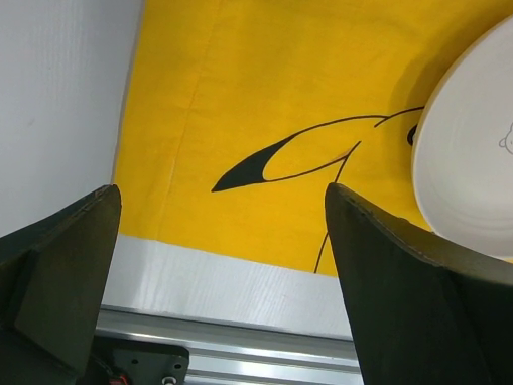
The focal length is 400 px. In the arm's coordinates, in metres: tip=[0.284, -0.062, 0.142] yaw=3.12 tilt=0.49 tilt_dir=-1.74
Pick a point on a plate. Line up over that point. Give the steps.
Plate: pixel (474, 148)
Spot straight below the gripper: (209, 102)
Error right in the picture ≈ 0.192 m
Error up in the picture ≈ -0.039 m
Picture right, in the arm's axes = (cos(yaw), sin(yaw)) = (cos(3.12), sin(3.12)) = (-1.000, 0.022)
Picture up, in the arm's axes = (-sin(yaw), cos(yaw)) = (-0.022, -1.000)
Move = error right × picture right + error up × picture up = 0.192 × (-1.000, 0.022) + (-0.039) × (-0.022, -1.000) = (-0.191, 0.043) m
New position = tip + move = (0.284, -0.062) + (-0.191, 0.043) = (0.093, -0.019) m
Length of the move = √((-0.191)² + 0.043²) = 0.196 m
Lined up to begin with (within 0.02 m)? 0.196 ≥ 0.02, so no
